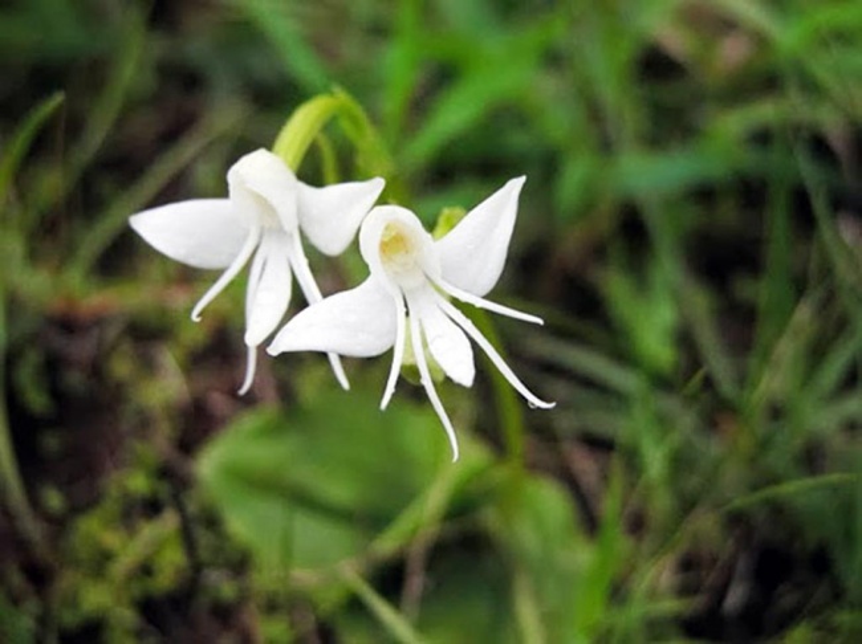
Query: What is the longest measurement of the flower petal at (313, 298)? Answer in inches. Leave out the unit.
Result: 0.6
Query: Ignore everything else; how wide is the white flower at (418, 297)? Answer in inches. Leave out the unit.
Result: 1.0
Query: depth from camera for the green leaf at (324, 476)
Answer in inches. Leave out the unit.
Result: 9.8
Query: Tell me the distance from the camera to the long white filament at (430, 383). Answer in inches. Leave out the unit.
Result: 7.6
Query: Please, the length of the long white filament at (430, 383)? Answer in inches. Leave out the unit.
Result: 0.5
